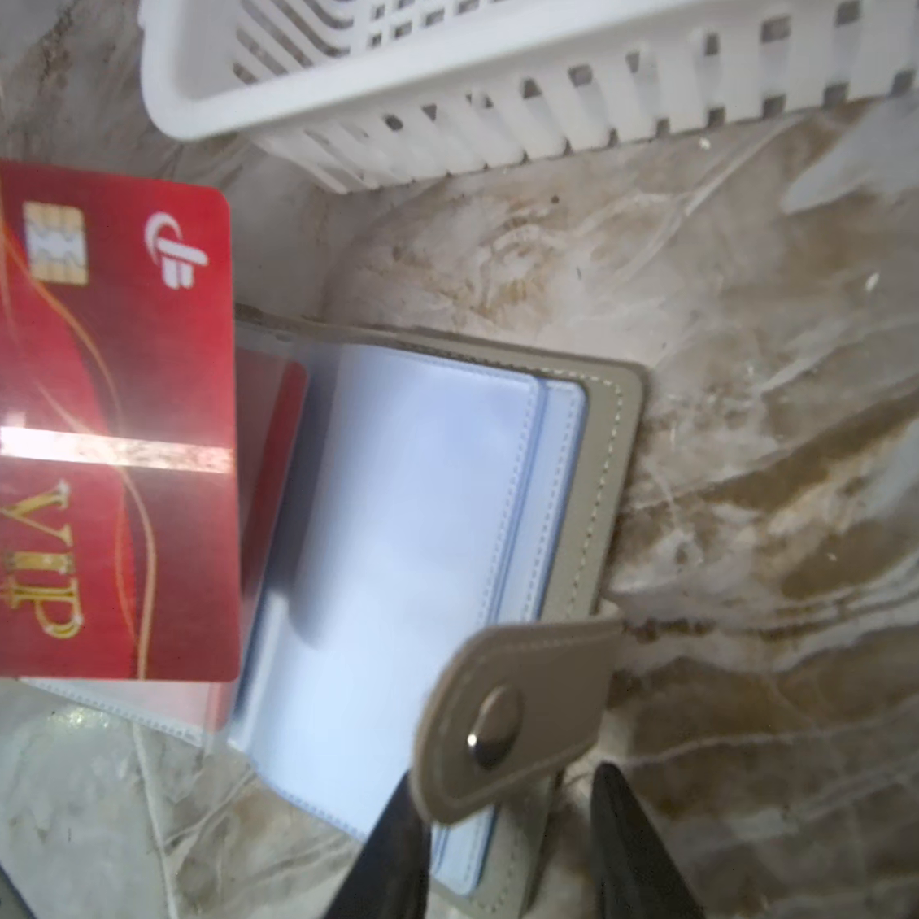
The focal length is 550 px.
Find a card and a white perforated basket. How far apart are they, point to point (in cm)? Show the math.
Card: pixel (59, 276), depth ≈ 8.7 cm
White perforated basket: pixel (389, 93), depth ≈ 9.1 cm
Offset in the image plane ≈ 6.0 cm
Depth offset = 9.1 − 8.7 = 0.4 cm
Total distance = √(offset in the image plane² + depth offset²) = √(6.0² + 0.4²) = 6.0 cm
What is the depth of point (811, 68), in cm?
8.7
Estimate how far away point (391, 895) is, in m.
0.067
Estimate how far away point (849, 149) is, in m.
0.096
